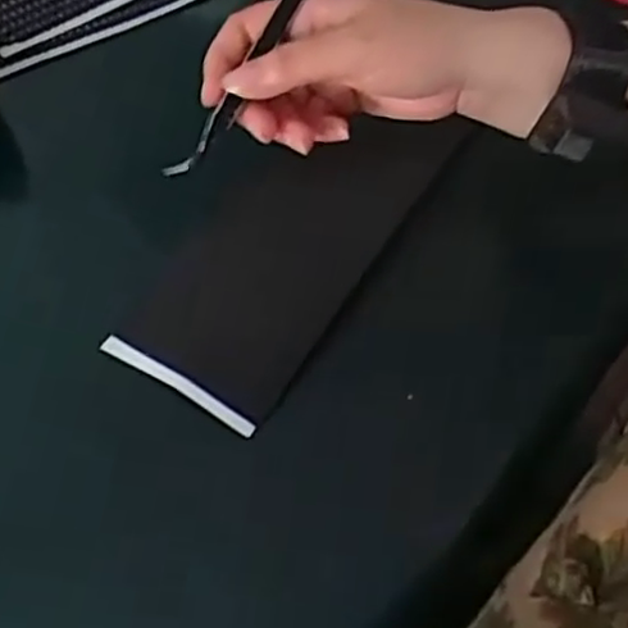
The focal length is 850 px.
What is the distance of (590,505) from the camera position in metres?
0.32

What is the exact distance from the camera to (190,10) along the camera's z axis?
0.54 meters

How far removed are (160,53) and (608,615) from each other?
0.42 metres

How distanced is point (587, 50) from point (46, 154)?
1.087ft

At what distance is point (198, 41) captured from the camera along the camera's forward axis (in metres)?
0.55

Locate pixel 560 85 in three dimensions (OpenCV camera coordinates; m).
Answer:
(0.119, -0.110, 0.400)

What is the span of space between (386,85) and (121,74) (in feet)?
0.72

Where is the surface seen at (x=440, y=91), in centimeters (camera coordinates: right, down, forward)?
(6.1, -10.8, 40.2)

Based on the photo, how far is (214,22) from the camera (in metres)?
0.55

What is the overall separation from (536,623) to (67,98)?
0.40 metres

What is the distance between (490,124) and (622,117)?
67 mm

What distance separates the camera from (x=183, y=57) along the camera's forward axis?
546 mm

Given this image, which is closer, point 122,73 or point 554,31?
point 554,31

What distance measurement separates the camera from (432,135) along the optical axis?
1.471ft

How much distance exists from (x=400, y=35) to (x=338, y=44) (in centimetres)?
3.1

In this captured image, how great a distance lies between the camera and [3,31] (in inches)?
20.13

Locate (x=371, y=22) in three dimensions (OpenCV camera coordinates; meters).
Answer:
(0.026, -0.134, 0.380)

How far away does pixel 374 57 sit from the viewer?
38.1 centimetres

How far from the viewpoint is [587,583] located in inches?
12.05

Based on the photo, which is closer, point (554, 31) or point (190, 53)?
point (554, 31)
